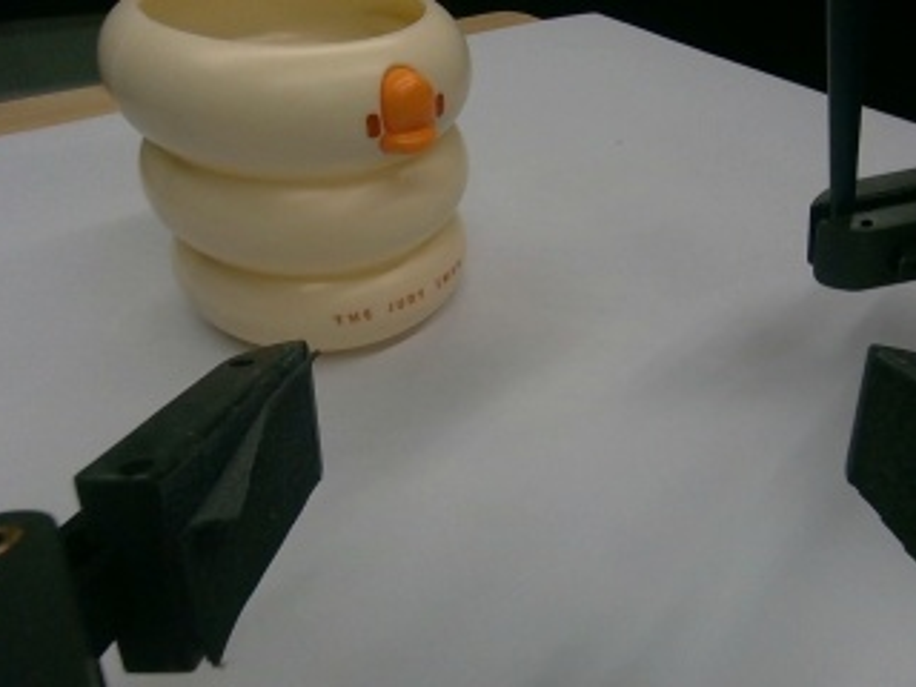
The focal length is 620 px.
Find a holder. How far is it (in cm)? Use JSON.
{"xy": [304, 173], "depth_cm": 16.2}
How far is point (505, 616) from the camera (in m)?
0.15
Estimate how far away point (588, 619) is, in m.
0.15
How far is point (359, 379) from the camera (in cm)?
20.4
